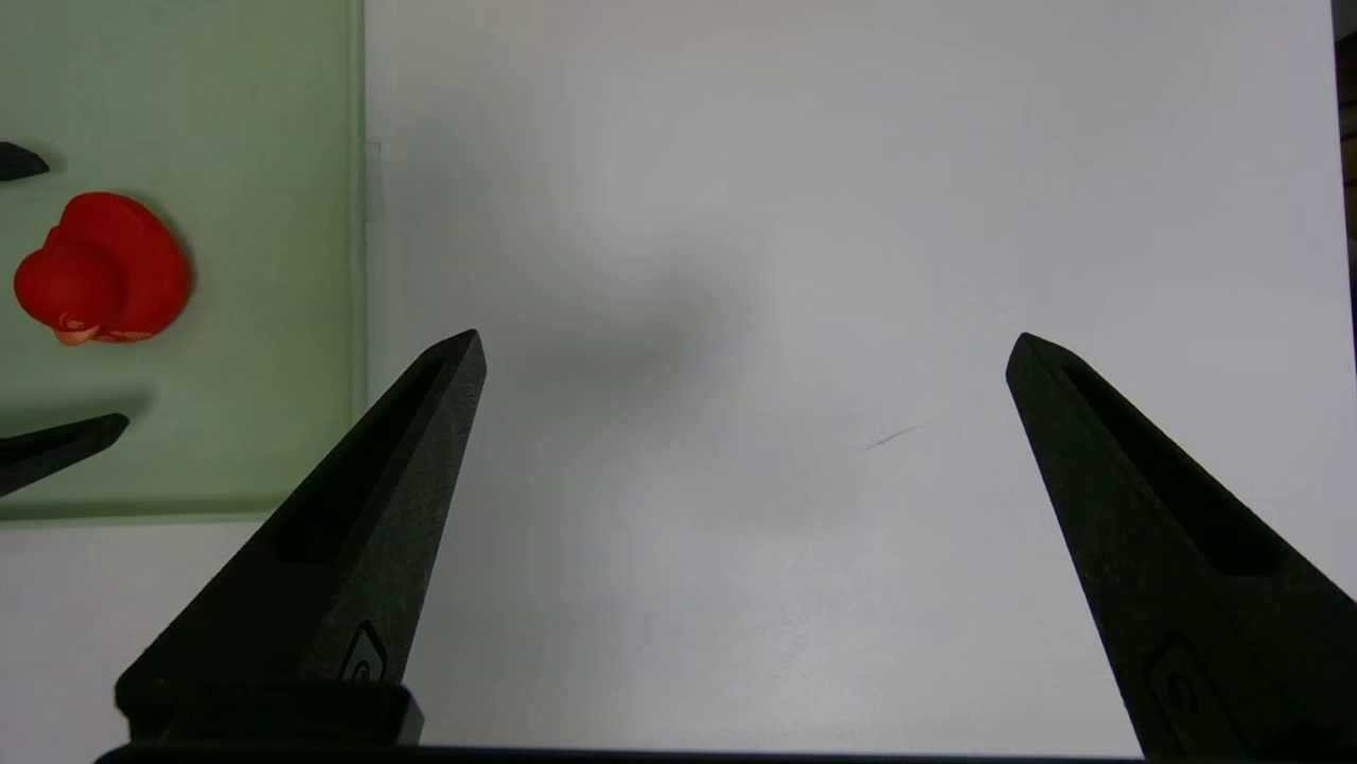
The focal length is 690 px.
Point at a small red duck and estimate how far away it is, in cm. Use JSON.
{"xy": [101, 266], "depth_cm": 22.2}
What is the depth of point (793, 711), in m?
0.263
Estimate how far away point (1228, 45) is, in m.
0.292
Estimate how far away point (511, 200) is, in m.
0.267
